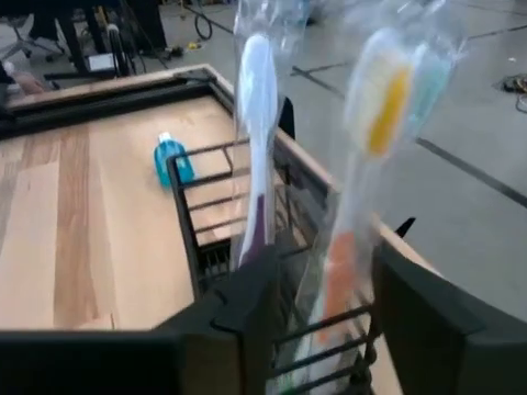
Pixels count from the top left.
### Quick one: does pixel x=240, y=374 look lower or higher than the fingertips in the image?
lower

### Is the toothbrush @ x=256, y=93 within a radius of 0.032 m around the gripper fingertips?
no

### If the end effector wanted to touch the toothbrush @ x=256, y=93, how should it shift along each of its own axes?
0.023 m left / 0.047 m up / 0.029 m forward

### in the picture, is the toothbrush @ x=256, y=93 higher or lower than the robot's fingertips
higher

